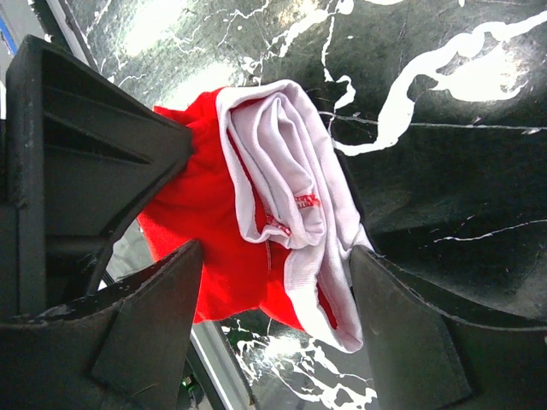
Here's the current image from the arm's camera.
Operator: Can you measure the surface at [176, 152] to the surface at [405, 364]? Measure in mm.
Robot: 119 millimeters
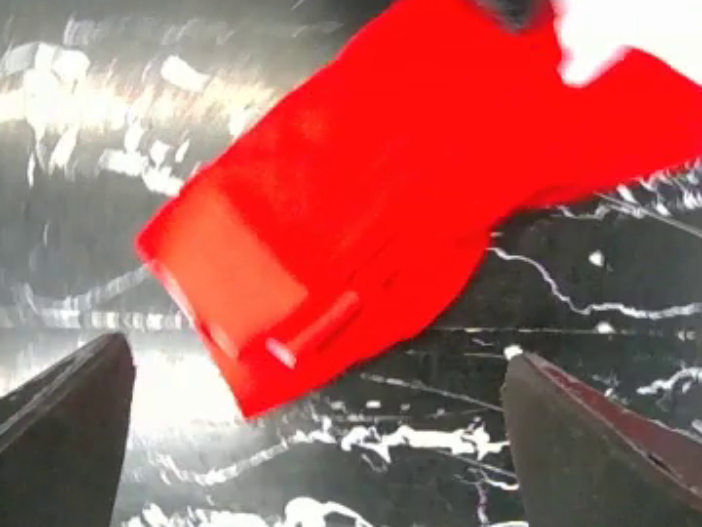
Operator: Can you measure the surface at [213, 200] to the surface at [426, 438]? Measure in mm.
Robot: 120 millimeters
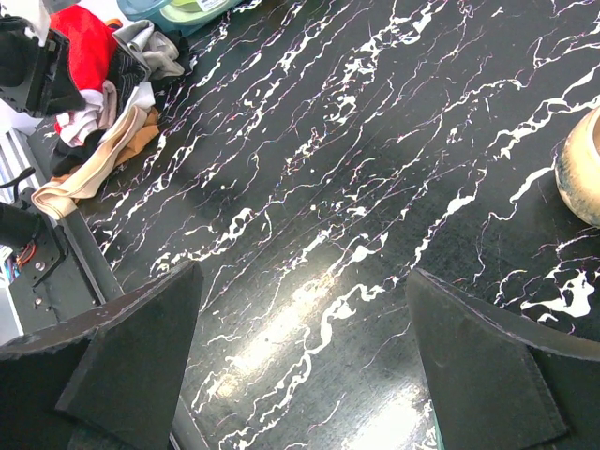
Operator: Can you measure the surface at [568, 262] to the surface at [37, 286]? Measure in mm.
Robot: 681 millimeters
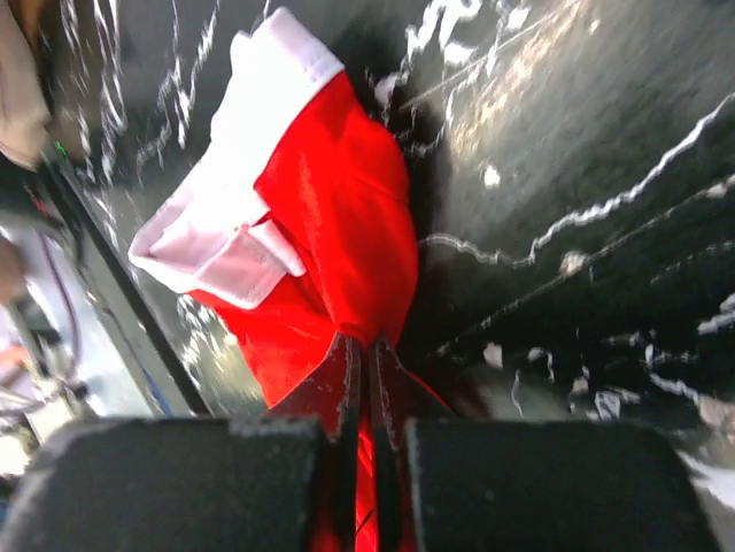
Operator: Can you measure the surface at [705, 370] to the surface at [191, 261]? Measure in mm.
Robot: 141 millimeters
